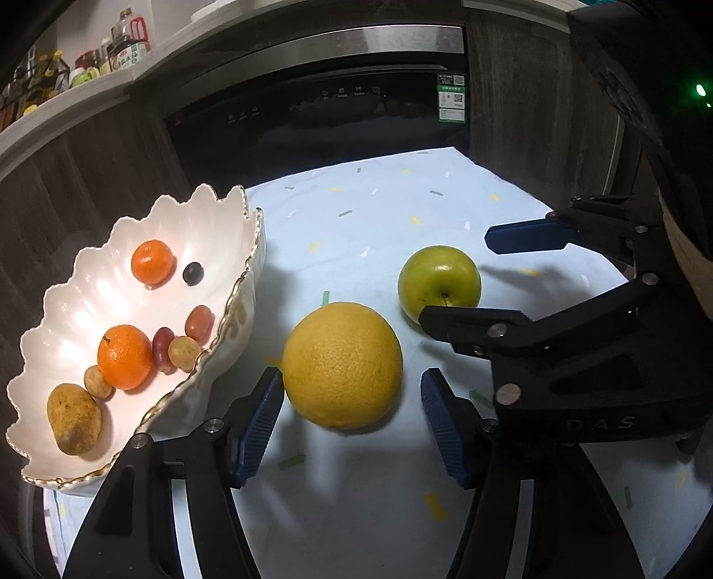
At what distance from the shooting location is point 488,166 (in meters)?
0.39

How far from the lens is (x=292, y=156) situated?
44.8cm

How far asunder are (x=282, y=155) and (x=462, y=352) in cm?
48.9

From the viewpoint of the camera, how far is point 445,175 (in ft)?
0.96

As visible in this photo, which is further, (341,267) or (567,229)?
(341,267)

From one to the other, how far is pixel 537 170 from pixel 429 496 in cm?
51.5

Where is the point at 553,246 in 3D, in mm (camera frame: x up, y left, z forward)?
(32, -114, 123)

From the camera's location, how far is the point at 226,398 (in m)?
0.14

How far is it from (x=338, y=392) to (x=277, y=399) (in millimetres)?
28

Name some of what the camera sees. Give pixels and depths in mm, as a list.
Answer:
- black built-in appliance (311, 116): 383 mm
- white scalloped bowl (240, 285): 105 mm
- green apple (439, 280): 134 mm

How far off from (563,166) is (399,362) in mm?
508

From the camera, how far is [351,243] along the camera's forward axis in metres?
0.23

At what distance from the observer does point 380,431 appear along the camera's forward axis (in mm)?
123

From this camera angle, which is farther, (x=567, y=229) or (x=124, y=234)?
(x=124, y=234)

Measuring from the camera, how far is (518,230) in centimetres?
13.6

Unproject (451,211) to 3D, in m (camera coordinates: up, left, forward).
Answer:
(0.088, -0.095, 0.241)

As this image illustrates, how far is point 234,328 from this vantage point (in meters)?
0.11

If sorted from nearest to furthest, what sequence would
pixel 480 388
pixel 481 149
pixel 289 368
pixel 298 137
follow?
1. pixel 289 368
2. pixel 480 388
3. pixel 481 149
4. pixel 298 137
